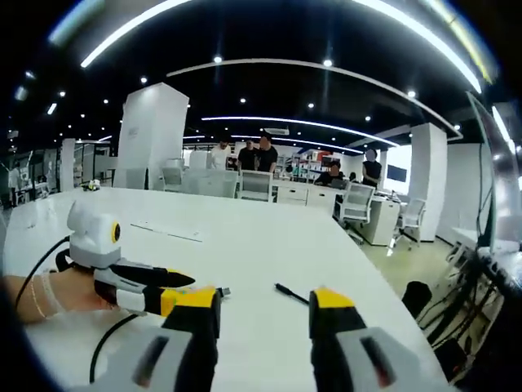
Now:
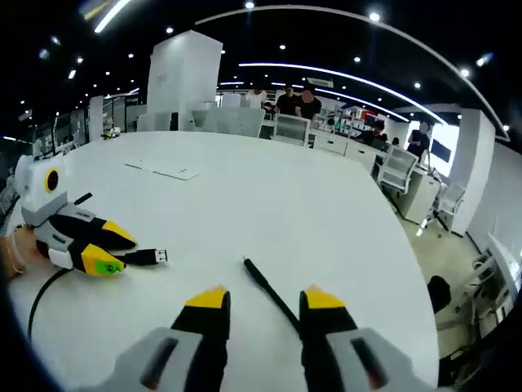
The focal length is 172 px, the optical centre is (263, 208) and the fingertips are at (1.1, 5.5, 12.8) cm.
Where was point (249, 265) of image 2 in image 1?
[280, 287]
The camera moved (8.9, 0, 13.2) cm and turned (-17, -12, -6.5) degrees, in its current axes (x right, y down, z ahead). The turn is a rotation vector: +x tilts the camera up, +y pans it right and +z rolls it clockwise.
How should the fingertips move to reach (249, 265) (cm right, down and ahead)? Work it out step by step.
In image 1: (280, 287)
Lens distortion: small
Without the rotation = (280, 287) rotated by (17, 12, 6.5) degrees = (309, 236)
Parallax in x = 309 - 249 = 60 px
Pixels from centre = 309 - 263 = 46 px
Depth = (focal length * move right - pixels from centre * move ahead) / parallax = (172 * 8.9 - 46 * 13.2) / 60 = (1530.8 - 607.2) / 60 = 923.6 / 60 = 15.4 cm
Right of the camera: about -1.3 cm
Down from the camera: about 5.4 cm
From the fingertips = (right, down, depth) - fingertips = (-1.3, 5.4, 15.4) - (1.1, 5.5, 12.8) = (-2.4, -0.1, 2.6) cm
Between the fingers? no
